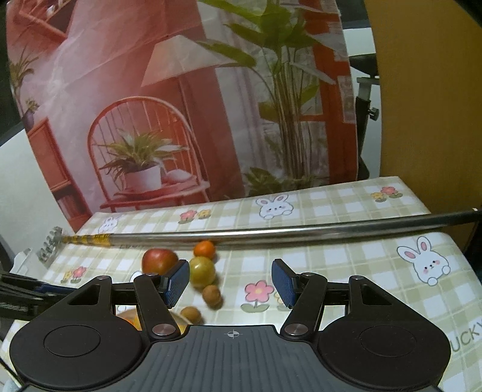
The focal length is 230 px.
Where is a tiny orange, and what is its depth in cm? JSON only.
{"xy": [206, 249], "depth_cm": 37.1}
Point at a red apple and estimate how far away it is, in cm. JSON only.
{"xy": [158, 260], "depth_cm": 33.3}
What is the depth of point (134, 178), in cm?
74.3
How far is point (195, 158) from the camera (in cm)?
69.4
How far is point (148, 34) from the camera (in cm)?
46.4
